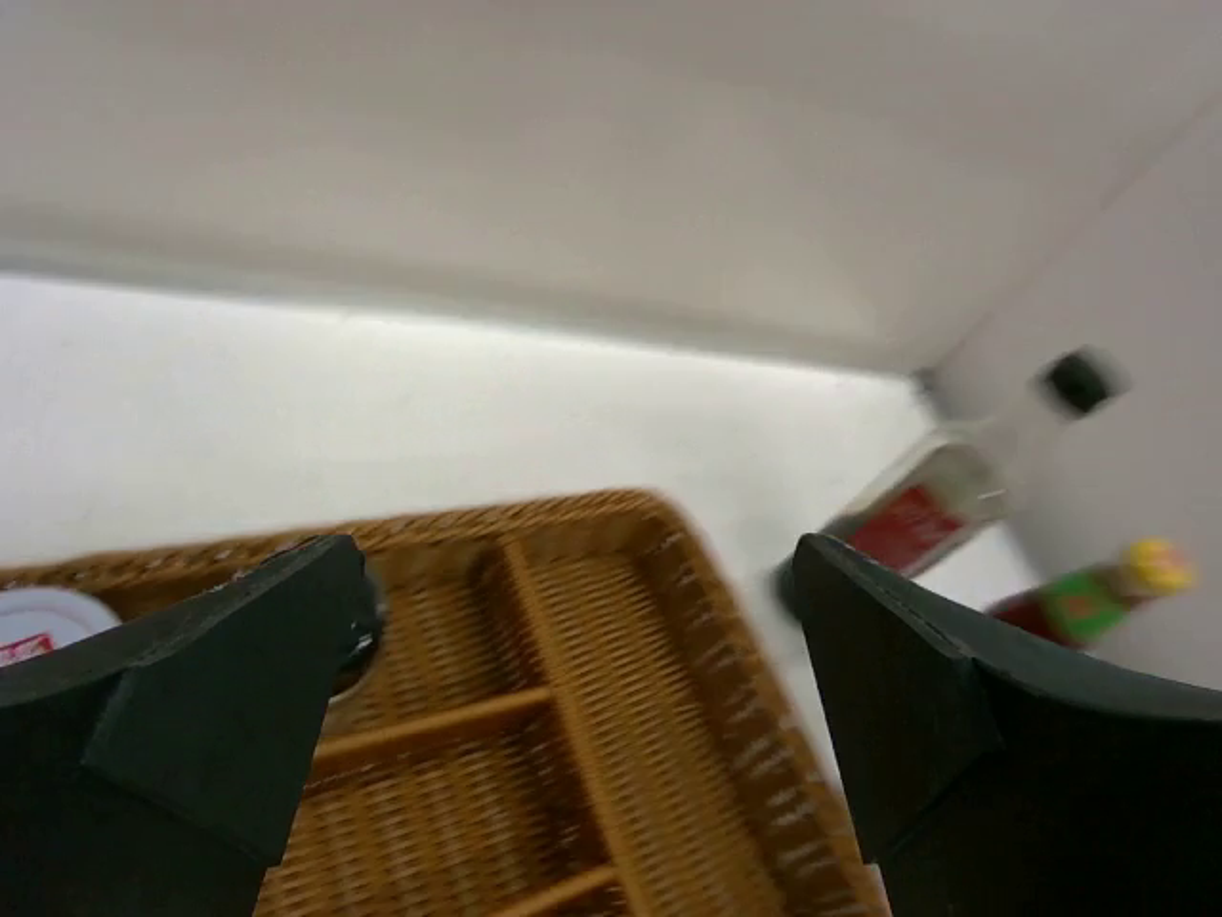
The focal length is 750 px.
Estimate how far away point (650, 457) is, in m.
0.55
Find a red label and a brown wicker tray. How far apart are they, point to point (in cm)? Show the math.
Red label: pixel (909, 526), depth ≈ 45.0 cm
Brown wicker tray: pixel (566, 740), depth ≈ 35.7 cm
Gap in the image plane ≈ 22.6 cm
Depth gap = 45.0 - 35.7 = 9.3 cm
Distance = sqrt(gap in the image plane^2 + depth gap^2) = sqrt(22.6^2 + 9.3^2) = 24.4 cm
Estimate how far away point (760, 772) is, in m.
0.41
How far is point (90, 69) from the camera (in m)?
0.40
